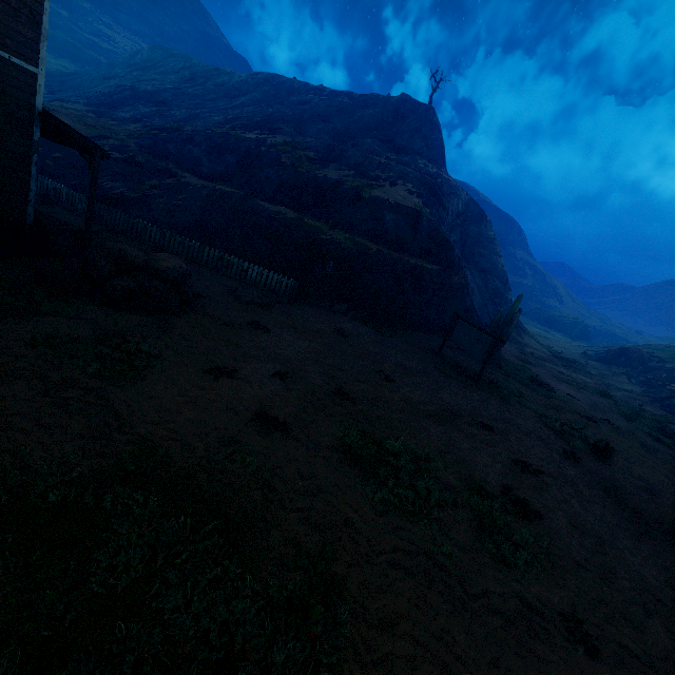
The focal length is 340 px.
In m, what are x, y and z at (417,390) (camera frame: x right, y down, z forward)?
(2.68, 1.79, 11.37)

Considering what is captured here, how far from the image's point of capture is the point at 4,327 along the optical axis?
656cm

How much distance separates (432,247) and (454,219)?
14066 mm

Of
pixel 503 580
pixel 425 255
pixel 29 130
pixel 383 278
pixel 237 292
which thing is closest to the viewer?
pixel 503 580

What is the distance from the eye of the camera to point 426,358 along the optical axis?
1558 centimetres

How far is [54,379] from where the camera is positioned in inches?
224

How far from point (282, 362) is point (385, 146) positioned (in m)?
34.5

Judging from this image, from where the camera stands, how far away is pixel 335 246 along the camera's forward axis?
1864 centimetres

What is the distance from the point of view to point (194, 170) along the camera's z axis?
88.9 feet

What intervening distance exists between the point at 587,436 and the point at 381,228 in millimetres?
15485

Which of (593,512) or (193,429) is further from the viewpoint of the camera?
(593,512)

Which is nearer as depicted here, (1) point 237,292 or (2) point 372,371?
(2) point 372,371

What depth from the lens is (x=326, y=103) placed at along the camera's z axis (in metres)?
40.3

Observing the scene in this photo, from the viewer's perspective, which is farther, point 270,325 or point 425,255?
point 425,255

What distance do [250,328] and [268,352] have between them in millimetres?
1737

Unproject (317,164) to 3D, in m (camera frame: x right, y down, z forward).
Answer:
(-1.64, -14.63, 28.45)

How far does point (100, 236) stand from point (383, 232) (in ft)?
50.0

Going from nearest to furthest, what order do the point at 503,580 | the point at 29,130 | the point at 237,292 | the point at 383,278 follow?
the point at 503,580, the point at 29,130, the point at 237,292, the point at 383,278

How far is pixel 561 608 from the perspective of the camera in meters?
5.03

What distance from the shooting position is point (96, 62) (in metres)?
77.0

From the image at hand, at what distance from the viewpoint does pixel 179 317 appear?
32.6 feet

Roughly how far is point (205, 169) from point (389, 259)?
716 inches

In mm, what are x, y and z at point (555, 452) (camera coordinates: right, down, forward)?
(6761, 3585, 10477)
